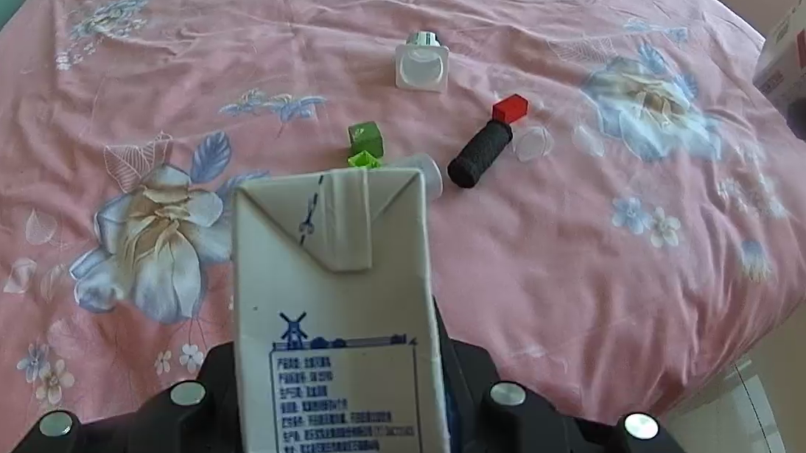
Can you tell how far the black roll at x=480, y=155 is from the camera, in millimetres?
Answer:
425 millimetres
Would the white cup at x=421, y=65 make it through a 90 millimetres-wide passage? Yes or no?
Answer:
yes
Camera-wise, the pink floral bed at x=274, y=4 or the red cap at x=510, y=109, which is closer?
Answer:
the red cap
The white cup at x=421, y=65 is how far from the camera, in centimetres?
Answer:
52.0 centimetres
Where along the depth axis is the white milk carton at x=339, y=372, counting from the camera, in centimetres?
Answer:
7.4 centimetres
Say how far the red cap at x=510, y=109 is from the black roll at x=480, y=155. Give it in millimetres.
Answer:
89 millimetres
